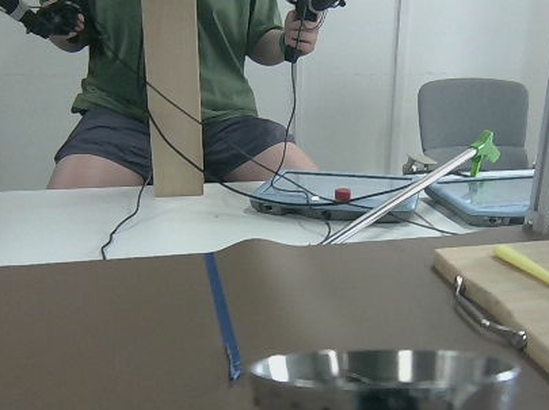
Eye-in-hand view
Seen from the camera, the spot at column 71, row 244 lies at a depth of 987 mm.
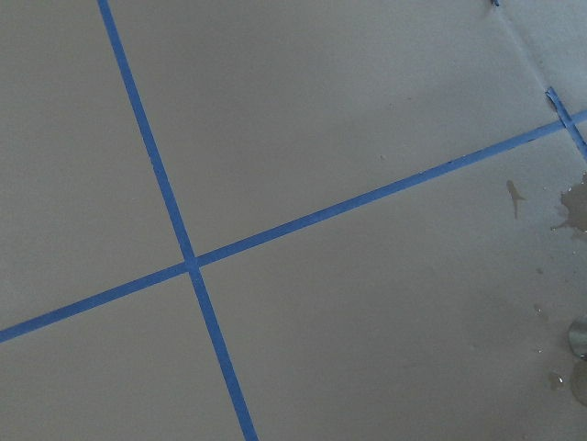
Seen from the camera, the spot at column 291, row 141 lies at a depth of 419 mm.
